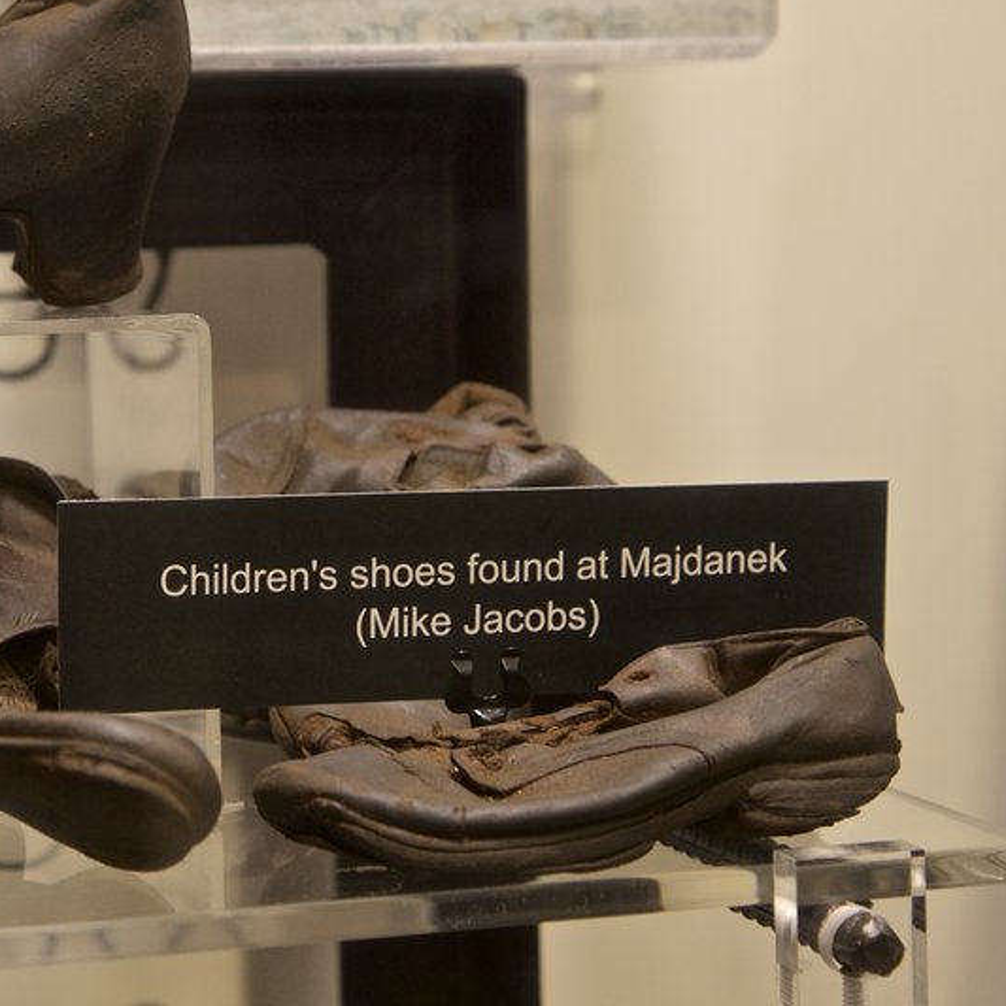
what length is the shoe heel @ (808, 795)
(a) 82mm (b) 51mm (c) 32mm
(b)
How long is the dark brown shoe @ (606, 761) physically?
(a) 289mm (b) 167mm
(b)
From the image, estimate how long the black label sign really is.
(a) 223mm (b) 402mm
(a)
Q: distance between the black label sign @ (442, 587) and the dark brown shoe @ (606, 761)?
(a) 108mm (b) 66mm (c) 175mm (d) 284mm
(b)
